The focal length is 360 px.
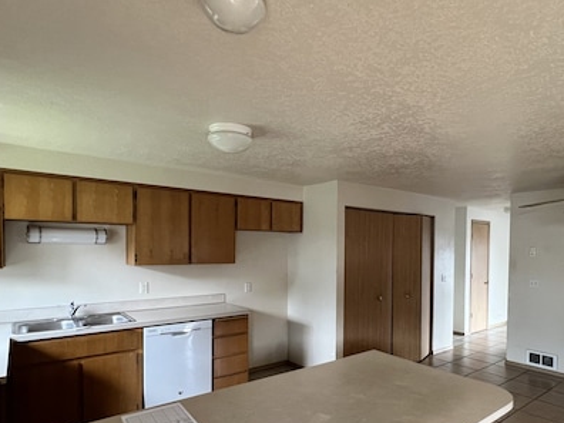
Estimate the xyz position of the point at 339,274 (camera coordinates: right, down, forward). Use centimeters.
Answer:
(67, 72, 387)

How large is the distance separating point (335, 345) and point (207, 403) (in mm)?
2717

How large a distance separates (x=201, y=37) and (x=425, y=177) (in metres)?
2.87

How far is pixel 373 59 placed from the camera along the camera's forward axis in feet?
4.95

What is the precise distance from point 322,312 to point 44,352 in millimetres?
2527

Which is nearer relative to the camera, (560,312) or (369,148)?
(369,148)

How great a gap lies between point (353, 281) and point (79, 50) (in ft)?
10.6

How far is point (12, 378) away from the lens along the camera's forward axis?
2555mm

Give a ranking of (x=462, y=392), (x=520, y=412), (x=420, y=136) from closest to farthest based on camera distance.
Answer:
(x=462, y=392) → (x=420, y=136) → (x=520, y=412)

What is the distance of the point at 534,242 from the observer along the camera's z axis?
4222mm

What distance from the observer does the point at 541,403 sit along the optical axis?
308 centimetres

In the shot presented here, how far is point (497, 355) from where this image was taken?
4595 millimetres

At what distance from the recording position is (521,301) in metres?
4.25

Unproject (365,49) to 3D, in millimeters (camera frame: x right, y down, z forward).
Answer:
(336, -611, 1446)

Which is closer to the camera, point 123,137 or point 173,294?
point 123,137

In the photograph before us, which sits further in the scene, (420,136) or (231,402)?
(420,136)

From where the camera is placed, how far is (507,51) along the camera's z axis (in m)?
1.38

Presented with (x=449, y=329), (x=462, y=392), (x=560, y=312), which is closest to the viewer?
(x=462, y=392)

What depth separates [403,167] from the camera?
328 cm

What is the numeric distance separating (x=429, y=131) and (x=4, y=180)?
3.08 meters

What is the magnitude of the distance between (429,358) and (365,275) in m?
1.71

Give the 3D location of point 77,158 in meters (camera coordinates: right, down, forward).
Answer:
(-1.66, -0.40, 3.31)

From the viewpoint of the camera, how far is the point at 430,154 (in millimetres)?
2818
